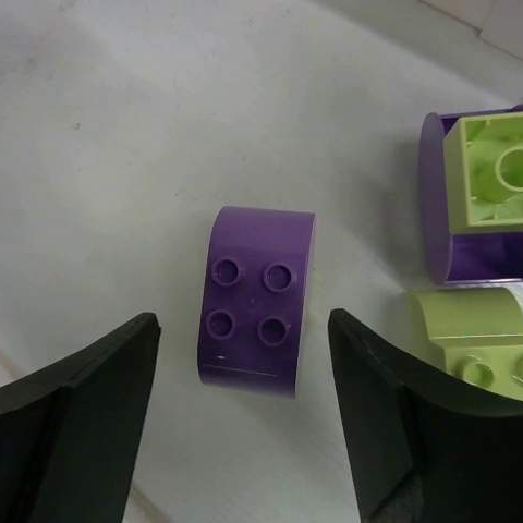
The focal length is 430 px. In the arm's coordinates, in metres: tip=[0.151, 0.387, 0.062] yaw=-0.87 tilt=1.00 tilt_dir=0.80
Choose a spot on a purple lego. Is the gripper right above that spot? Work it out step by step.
Purple lego: at (259, 245)
Going straight down, the gripper lands at: (243, 320)
Gap right in the picture ≈ 0.009 m
Gap up in the picture ≈ 0.023 m
Picture right, in the arm's axes = (cos(yaw), sin(yaw)) = (cos(-0.87), sin(-0.87)) = (0.645, -0.764)
Picture up, in the arm's axes = (-sin(yaw), cos(yaw)) = (0.764, 0.645)
Move = gap right × picture right + gap up × picture up = 0.009 × (0.645, -0.764) + 0.023 × (0.764, 0.645) = (0.023, 0.008) m
New position = tip + move = (0.151, 0.387) + (0.023, 0.008) = (0.174, 0.395) m
Distance to move = √(0.023² + 0.008²) = 0.024 m
Lined up (within 0.02 m)? 0.024 ≥ 0.02, so no
